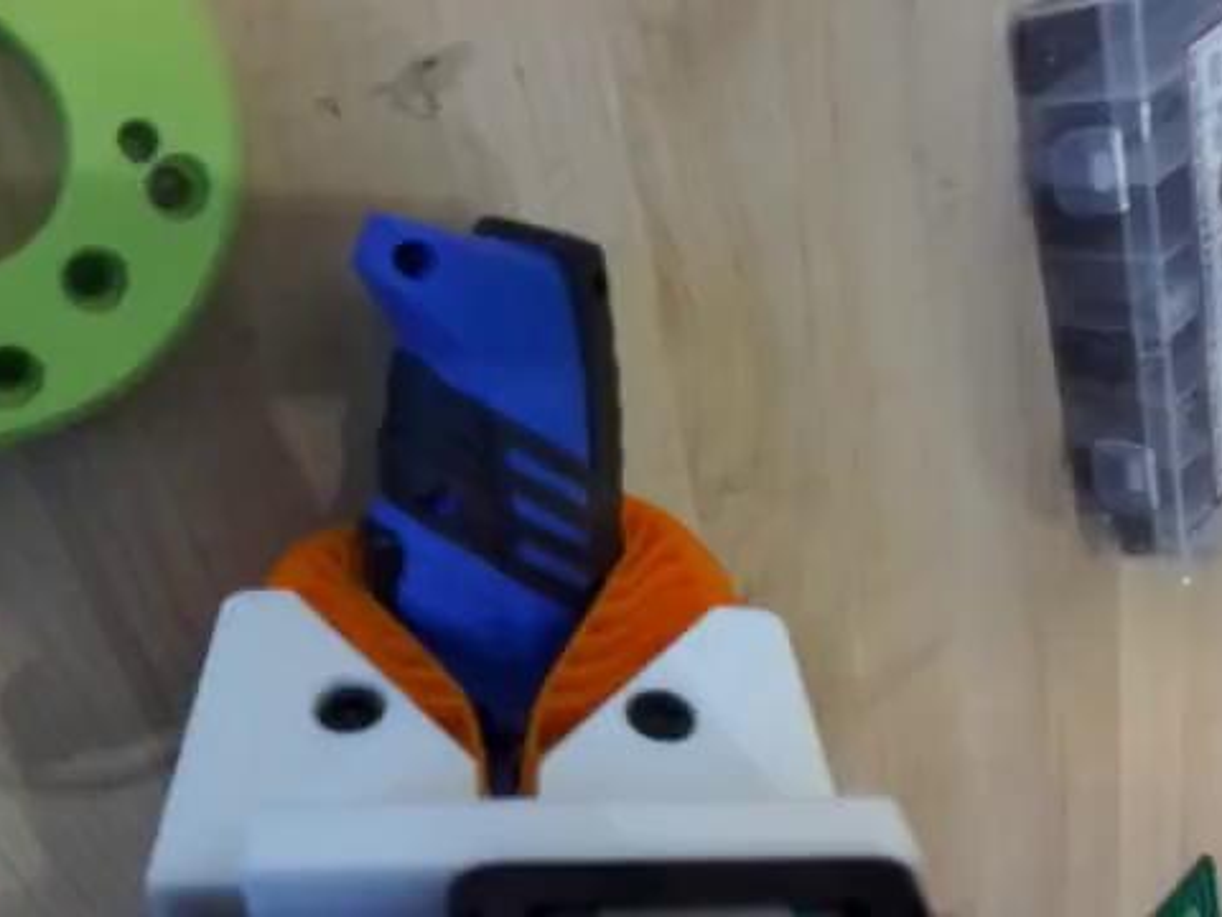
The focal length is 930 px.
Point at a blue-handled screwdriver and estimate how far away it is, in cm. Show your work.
Position in the image: (490, 436)
Opposite edges: (373, 506), (620, 498)
Size in the image = sqrt((620 - 373)^2 + (506 - 498)^2) = 247 px
Real size: about 4.4 cm
Distance = focal length * real size / size in the image = 930 * 4.4 / 247 = 16.6 cm
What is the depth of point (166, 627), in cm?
18.1
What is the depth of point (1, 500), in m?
0.161
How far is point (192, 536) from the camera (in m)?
0.179
